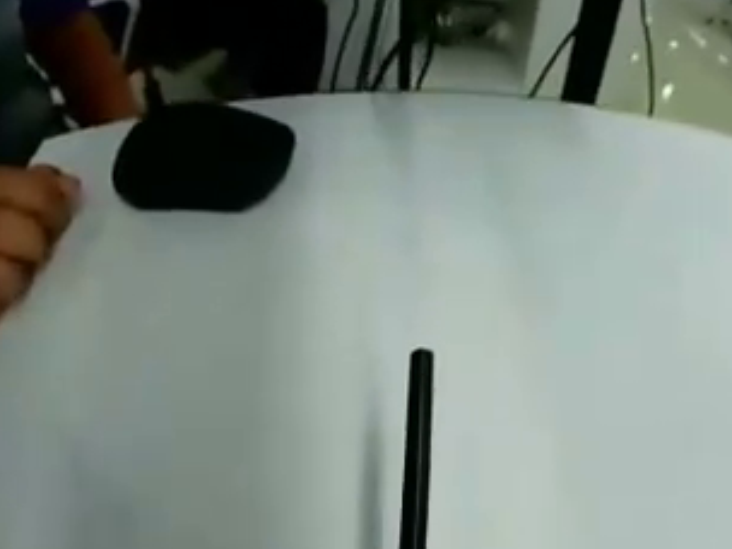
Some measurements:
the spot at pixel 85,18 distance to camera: 513 mm.
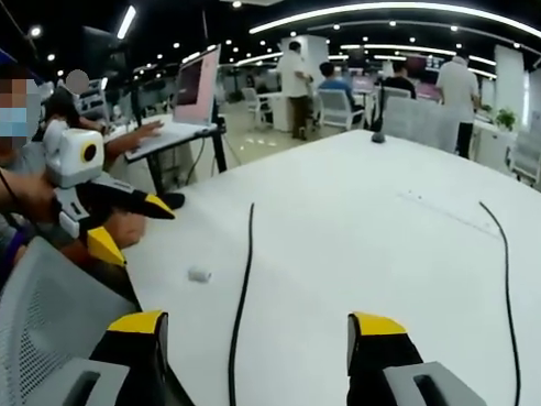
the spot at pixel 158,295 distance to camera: 293 mm.
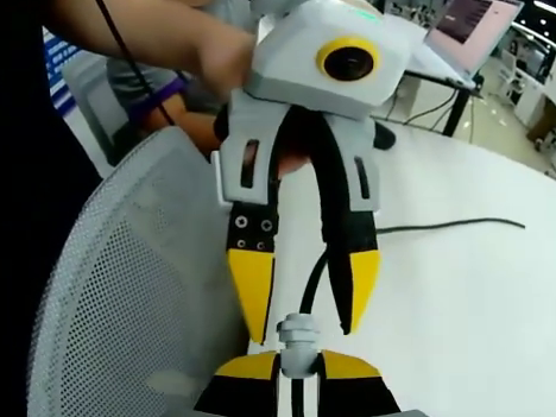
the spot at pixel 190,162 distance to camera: 256 mm.
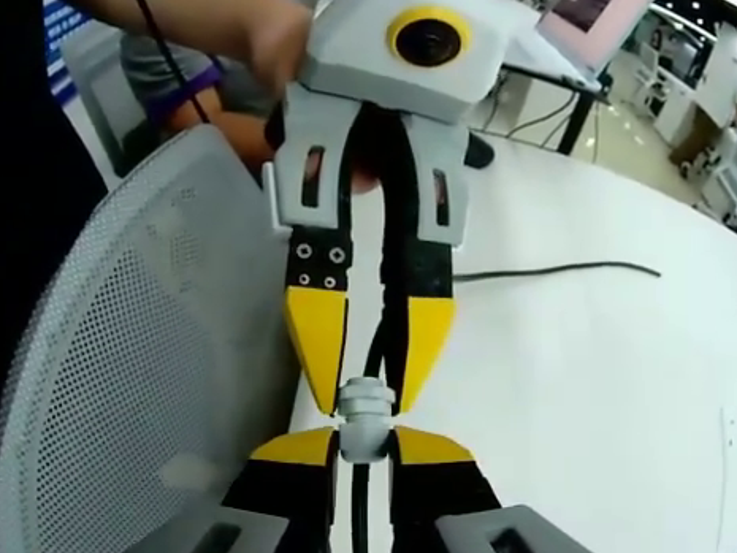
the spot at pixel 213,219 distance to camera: 240 mm.
